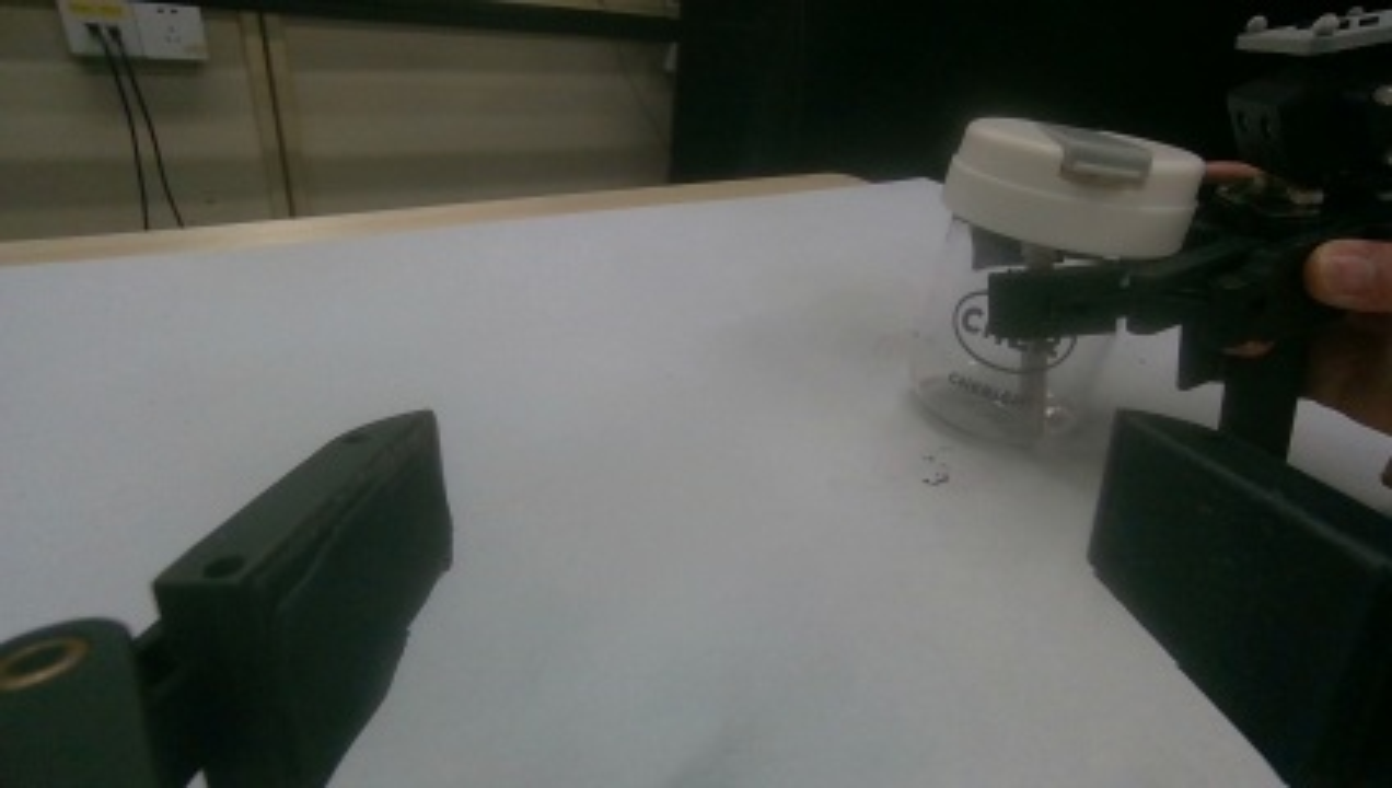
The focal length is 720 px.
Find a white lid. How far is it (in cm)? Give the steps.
Location: (1075, 188)
Edge pixels: (1062, 246), (1082, 133)
Size in the image = sqrt((1082 - 1062)^2 + (246 - 133)^2) = 115 px
True size ≈ 3.7 cm
Distance from the camera = focal length * true size / size in the image = 720 * 3.7 / 115 = 23.2 cm
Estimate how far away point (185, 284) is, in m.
0.323
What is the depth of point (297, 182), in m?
1.344
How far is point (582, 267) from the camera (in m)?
0.395
